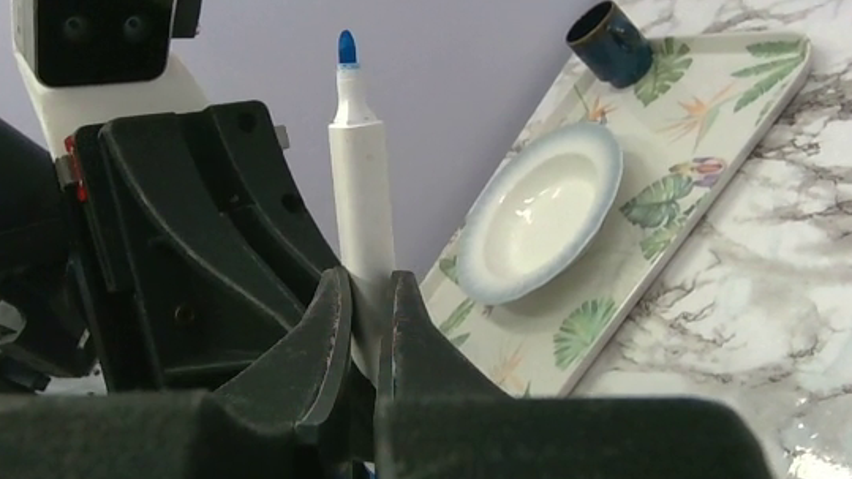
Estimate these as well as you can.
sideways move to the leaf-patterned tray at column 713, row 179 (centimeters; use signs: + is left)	-26.0
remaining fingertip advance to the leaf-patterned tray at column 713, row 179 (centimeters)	25.4
